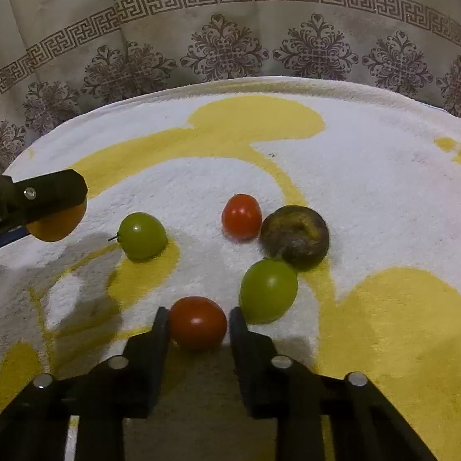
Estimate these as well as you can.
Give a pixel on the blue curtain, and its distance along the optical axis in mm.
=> I don't see any blue curtain in this image.
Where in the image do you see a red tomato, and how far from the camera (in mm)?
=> (198,322), 111 millimetres
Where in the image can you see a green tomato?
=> (268,291)
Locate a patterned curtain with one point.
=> (221,48)
